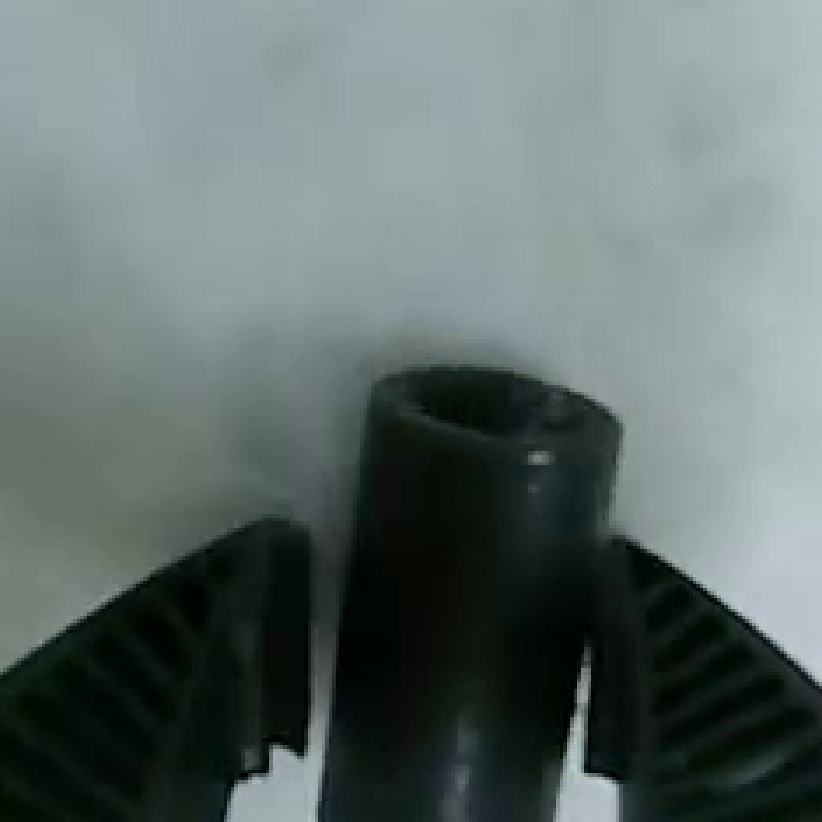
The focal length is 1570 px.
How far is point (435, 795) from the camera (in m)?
0.118
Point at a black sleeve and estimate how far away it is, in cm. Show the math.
Location: (463, 627)
Endpoints: (340, 618), (586, 650)
Size in the image = sqrt((586 - 340)^2 + (650 - 618)^2) = 248 px
True size ≈ 1.9 cm
Distance = focal length * true size / size in the image = 1570 * 1.9 / 248 = 12.0 cm
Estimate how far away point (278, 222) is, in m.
0.113
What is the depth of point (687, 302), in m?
0.114
